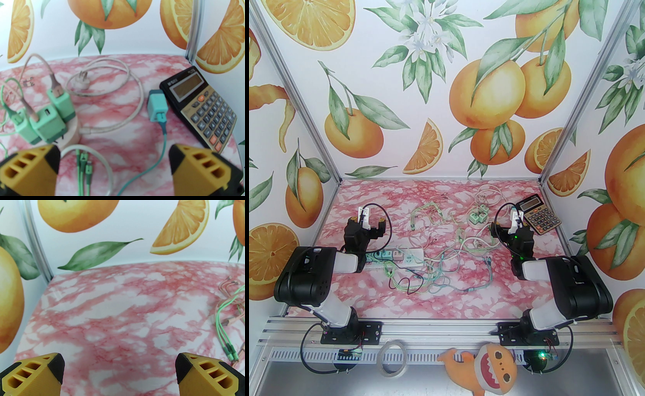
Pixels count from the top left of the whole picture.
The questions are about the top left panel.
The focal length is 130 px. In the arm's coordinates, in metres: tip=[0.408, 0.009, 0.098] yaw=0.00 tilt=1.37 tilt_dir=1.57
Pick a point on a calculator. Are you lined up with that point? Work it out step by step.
Calculator: at (201, 107)
Going straight down, the gripper lands at: (118, 178)
Gap right in the image ≈ 0.163 m
Gap up in the image ≈ 0.099 m
Image right, in the arm's axes = (cos(yaw), sin(yaw)) = (cos(0.00), sin(0.00)) = (1.000, 0.000)
Image up, in the arm's axes = (-sin(yaw), cos(yaw)) = (0.000, 1.000)
Move = gap right * image right + gap up * image up = 0.163 * (1.000, 0.000) + 0.099 * (0.000, 1.000) = (0.163, 0.099) m
New position = tip + move = (0.408, 0.009) + (0.163, 0.099) = (0.571, 0.108) m
Length of the move = sqrt(0.163^2 + 0.099^2) = 0.191 m
Lined up (within 0.02 m)? 0.191 >= 0.02, so no
